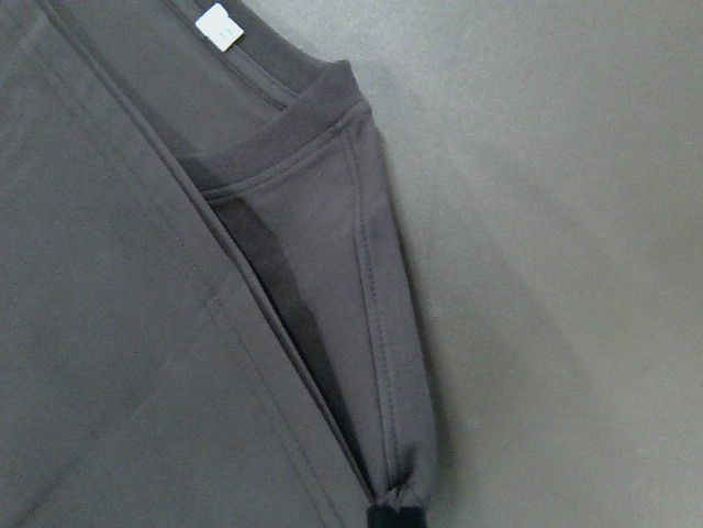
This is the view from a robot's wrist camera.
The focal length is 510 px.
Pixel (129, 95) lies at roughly 22.2cm from the camera.
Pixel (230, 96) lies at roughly 21.3cm from the camera.
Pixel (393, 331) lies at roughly 18.9cm from the camera.
